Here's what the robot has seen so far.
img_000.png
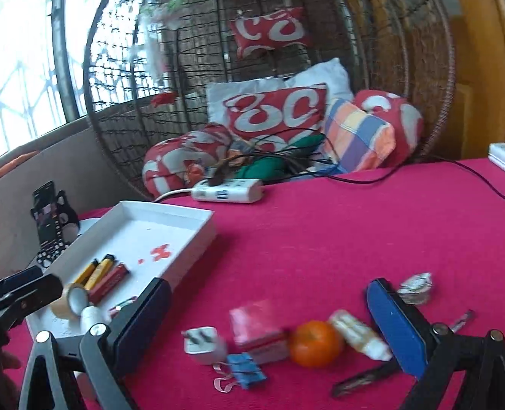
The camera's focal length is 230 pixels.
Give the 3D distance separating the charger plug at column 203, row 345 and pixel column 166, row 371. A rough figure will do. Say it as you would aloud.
Sixty-one millimetres
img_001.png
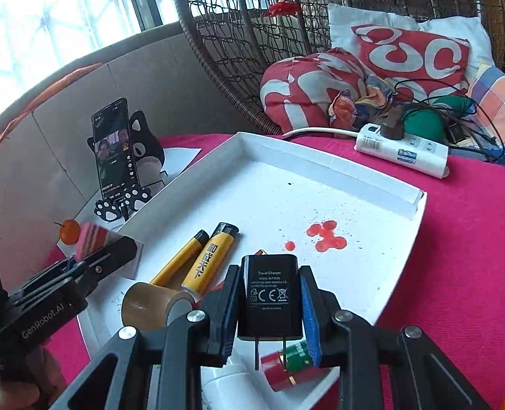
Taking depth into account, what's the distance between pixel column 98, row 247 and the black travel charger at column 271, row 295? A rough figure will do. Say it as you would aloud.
One hundred twenty-three millimetres
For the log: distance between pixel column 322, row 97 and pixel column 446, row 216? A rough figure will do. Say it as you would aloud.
Two hundred seventy millimetres
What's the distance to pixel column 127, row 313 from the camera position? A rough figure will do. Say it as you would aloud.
One hundred fifty-five millimetres
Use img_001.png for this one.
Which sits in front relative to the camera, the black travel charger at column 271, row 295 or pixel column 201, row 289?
The black travel charger at column 271, row 295
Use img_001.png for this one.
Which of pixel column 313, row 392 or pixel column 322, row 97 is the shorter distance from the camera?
Pixel column 313, row 392
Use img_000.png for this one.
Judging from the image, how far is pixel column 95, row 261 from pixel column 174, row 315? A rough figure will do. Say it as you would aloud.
One hundred ninety millimetres
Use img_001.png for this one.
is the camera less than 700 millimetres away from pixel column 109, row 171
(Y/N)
Y
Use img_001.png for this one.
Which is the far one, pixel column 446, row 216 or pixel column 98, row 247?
Pixel column 446, row 216
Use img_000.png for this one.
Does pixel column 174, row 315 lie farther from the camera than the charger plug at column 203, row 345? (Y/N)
Y
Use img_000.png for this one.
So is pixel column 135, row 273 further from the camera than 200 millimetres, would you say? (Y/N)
Y
